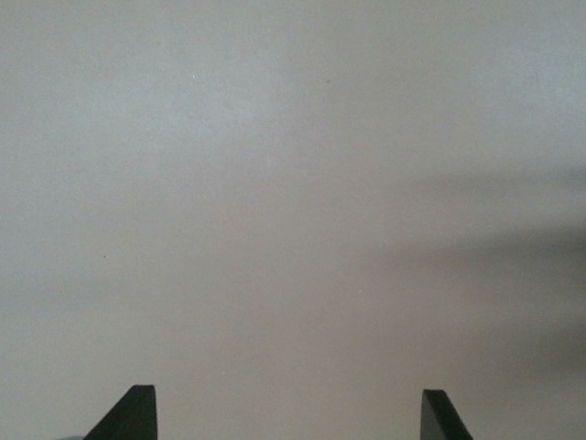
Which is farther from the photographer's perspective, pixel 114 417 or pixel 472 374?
pixel 472 374

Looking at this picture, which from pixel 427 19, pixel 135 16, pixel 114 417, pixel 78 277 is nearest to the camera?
pixel 114 417

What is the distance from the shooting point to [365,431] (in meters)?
0.633

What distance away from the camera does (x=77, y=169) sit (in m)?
0.610

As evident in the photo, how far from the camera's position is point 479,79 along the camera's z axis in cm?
53.9

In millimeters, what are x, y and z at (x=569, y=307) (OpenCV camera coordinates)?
(368, 117, 572)

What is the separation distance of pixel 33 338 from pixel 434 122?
24.85 inches

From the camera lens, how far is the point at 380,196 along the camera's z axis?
57.4 centimetres

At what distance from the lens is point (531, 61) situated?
0.529m

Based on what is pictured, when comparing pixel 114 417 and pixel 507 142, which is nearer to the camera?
pixel 114 417

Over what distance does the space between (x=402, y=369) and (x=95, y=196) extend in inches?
18.84

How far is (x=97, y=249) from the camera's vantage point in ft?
2.055

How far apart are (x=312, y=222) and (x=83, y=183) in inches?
12.11

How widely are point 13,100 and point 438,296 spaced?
609 mm

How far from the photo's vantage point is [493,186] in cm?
55.7

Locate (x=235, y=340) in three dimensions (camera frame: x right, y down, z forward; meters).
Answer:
(-0.080, 0.169, 0.629)

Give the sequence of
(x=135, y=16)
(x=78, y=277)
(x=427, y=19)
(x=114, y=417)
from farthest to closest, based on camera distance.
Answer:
1. (x=78, y=277)
2. (x=135, y=16)
3. (x=427, y=19)
4. (x=114, y=417)

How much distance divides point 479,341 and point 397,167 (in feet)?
0.866

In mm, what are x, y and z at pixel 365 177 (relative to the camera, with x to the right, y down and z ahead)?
(93, -53, 572)

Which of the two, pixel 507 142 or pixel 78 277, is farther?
pixel 78 277

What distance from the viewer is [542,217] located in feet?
1.827

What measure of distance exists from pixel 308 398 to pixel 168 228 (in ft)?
1.014

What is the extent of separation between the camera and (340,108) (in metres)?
0.562
